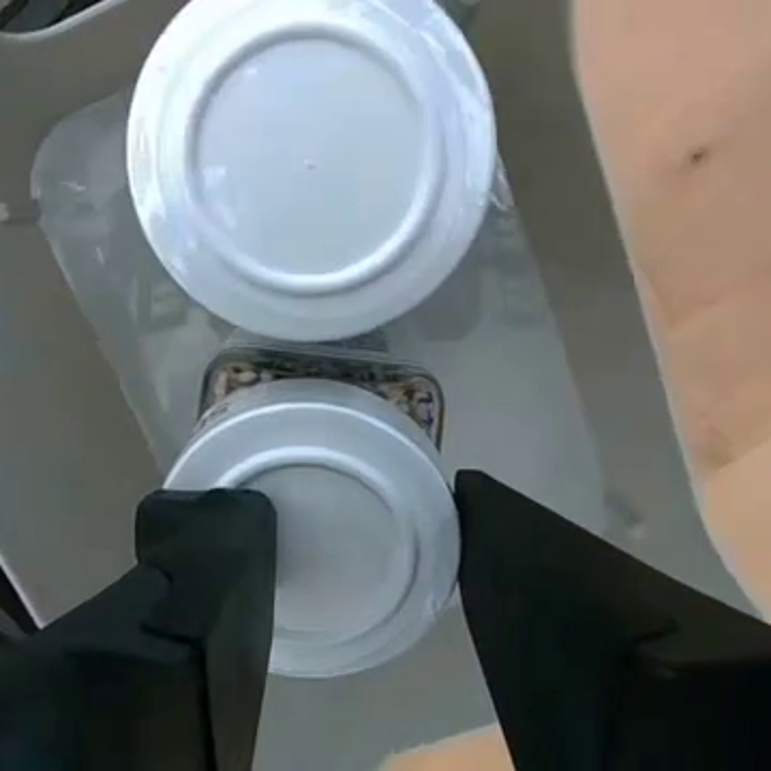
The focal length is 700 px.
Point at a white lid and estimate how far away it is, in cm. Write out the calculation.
Pixel: (313, 121)
Edge pixels: (129, 170), (493, 170)
Size in pixels = 493 - 129 = 364 px
Physical size ≈ 4.1 cm
Depth = focal length * physical size / size in pixels = 700 * 4.1 / 364 = 7.9 cm
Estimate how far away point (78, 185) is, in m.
0.177
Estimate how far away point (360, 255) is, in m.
0.079
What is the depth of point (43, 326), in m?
0.169
